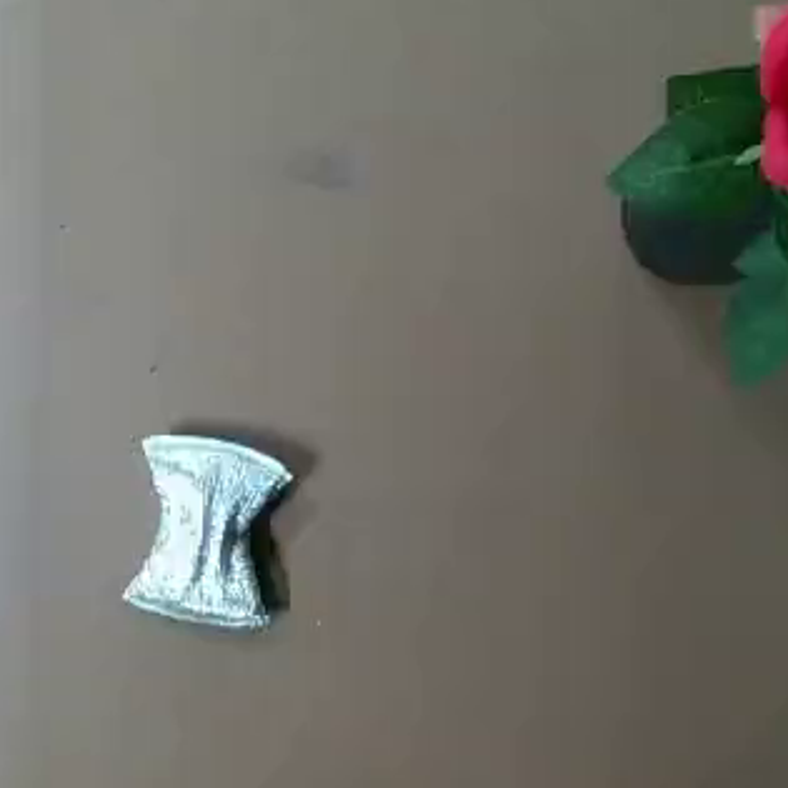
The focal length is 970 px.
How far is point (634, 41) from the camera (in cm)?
56.7
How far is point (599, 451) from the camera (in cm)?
61.4
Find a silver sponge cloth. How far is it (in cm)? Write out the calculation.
Position in the image: (201, 531)
Edge pixels: (202, 623), (223, 439)
Span in the image = √((223 - 202)² + (623 - 439)²) = 185 px
Real span ≈ 12.3 cm
Depth = focal length × real span / span in the image = 970 × 12.3 / 185 = 64.5 cm
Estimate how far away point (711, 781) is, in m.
0.653
